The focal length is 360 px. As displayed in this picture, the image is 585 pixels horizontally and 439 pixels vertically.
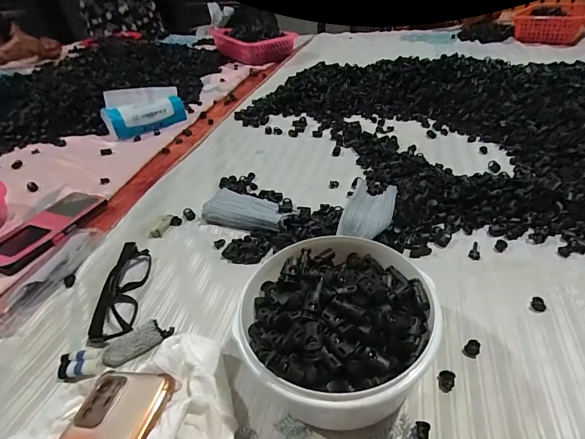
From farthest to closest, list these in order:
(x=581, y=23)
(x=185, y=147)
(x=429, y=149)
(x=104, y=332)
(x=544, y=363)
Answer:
(x=581, y=23), (x=185, y=147), (x=429, y=149), (x=104, y=332), (x=544, y=363)

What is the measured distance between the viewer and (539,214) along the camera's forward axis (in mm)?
436

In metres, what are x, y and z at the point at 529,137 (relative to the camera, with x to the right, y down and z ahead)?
(0.390, -0.135, 0.575)

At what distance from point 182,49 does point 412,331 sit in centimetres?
118.6

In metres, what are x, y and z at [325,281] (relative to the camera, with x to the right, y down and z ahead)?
(0.027, 0.051, 0.295)

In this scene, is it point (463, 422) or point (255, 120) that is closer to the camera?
point (463, 422)

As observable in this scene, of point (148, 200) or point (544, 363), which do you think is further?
point (148, 200)

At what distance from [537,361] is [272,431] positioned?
0.777 ft

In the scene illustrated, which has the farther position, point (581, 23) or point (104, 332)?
point (581, 23)

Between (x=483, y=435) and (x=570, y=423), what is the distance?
69 mm

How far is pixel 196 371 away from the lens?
0.306 metres

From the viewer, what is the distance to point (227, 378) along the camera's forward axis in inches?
12.69

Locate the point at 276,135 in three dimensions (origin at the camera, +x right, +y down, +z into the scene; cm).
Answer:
(-3.2, -16.9, 72.8)

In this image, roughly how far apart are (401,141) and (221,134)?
365mm

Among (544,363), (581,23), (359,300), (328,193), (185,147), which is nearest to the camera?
(359,300)

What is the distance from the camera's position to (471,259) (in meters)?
0.409

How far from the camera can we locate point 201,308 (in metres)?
0.392

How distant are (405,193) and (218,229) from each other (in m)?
0.258

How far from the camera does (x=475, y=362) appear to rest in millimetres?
314

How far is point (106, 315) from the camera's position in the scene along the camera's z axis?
1.258ft

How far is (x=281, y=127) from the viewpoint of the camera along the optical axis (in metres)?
0.744

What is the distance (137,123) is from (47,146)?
0.713 ft

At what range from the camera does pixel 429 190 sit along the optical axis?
18.59 inches
